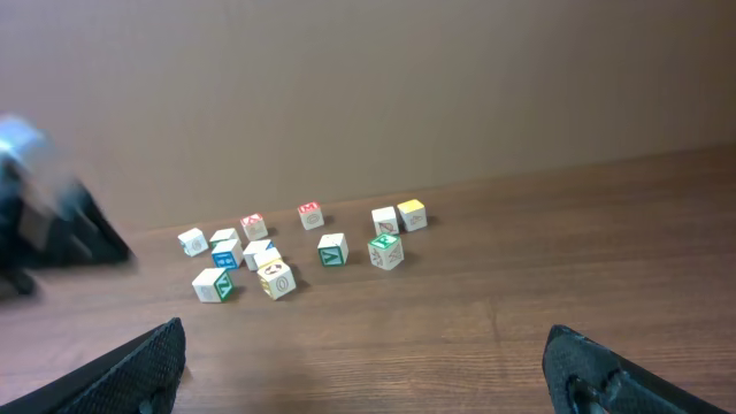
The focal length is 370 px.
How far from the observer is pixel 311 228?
573 mm

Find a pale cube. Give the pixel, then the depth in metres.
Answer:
(276,277), 0.419 metres

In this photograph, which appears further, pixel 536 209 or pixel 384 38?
pixel 384 38

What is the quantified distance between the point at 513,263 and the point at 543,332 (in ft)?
0.33

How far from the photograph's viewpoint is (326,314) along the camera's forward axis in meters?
0.39

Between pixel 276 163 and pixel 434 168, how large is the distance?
0.860 feet

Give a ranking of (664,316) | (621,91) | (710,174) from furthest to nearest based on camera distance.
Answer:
(621,91), (710,174), (664,316)

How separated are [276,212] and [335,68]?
26.5 centimetres

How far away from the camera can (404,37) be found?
523 millimetres

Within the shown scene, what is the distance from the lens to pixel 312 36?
53.1 cm

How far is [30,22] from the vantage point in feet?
1.81

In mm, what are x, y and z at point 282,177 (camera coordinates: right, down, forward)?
(-140, -49, 639)

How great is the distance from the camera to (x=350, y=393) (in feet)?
0.98

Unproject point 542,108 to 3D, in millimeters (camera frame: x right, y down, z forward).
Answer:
(264, -145, 552)

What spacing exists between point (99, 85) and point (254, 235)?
347 millimetres

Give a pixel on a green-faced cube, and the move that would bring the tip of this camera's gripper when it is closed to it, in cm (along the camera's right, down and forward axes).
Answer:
(215,284), offset (-17.5, 5.7, 34.3)

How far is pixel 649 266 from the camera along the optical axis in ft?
1.17

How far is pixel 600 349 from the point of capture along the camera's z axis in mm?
77

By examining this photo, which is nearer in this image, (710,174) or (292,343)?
(292,343)
